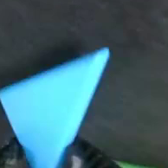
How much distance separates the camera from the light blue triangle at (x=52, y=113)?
Estimated at 4.5in.

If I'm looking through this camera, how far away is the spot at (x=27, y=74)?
Looks like 5.0in.

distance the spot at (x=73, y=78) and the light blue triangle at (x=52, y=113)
My estimate is 0.5in.

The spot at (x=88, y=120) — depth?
The spot at (x=88, y=120) sits about 5.3in away.

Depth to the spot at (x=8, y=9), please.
I'd say 4.5in.

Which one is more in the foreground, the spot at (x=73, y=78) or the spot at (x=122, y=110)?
The spot at (x=73, y=78), by the look of it.

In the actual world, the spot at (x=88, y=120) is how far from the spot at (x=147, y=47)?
Just about 1.3in.

